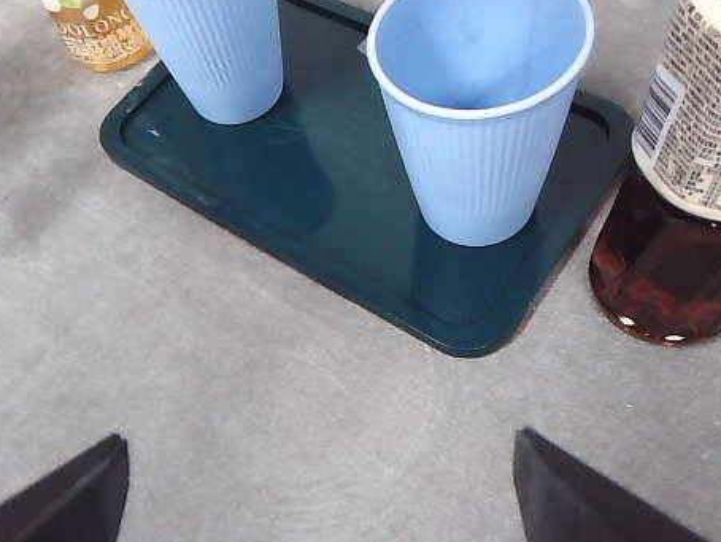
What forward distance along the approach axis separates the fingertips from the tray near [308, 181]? It's 276 millimetres.
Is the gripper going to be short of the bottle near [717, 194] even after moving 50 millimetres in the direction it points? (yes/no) Yes
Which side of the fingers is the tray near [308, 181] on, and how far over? 6 millimetres left.
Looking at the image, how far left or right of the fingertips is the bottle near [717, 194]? 122 millimetres right or so.
